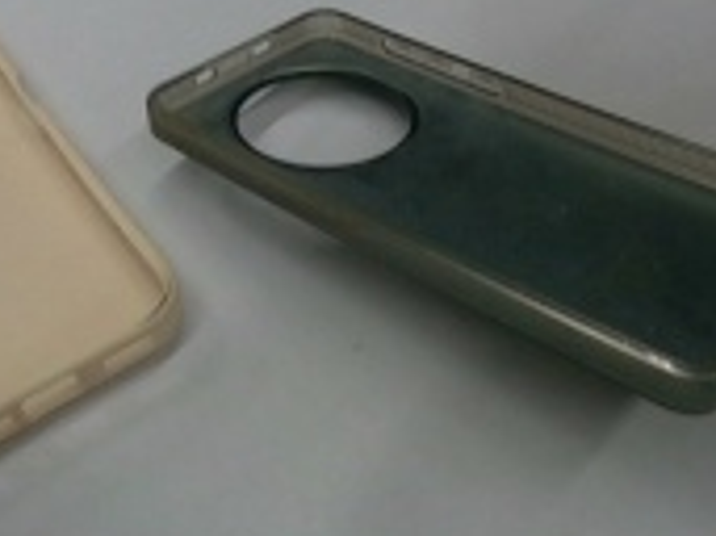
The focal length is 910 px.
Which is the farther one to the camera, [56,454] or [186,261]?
[186,261]

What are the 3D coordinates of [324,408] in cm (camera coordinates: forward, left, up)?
(21.7, 0.8, -3.3)

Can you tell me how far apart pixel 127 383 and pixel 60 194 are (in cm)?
6.9

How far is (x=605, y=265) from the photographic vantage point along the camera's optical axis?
209 mm

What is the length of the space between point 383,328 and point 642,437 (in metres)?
0.067

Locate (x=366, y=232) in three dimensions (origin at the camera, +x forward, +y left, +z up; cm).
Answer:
(21.6, -0.2, 0.9)

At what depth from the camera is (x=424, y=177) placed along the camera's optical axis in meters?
0.239

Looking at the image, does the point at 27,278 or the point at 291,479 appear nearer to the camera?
the point at 291,479

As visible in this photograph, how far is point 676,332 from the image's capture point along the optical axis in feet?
0.616

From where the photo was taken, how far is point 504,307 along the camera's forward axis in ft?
0.650

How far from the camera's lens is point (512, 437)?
0.700 feet

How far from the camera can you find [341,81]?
0.285 meters

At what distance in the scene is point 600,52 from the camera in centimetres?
30.4

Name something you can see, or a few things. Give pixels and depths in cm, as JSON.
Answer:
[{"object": "table", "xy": [667, 529], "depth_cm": 19.9}]

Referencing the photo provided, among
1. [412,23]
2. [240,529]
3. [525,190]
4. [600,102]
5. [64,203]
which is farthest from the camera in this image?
[412,23]

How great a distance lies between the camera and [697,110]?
28.4 centimetres

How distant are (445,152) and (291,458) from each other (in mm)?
92

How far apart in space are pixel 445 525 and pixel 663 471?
2.03 inches
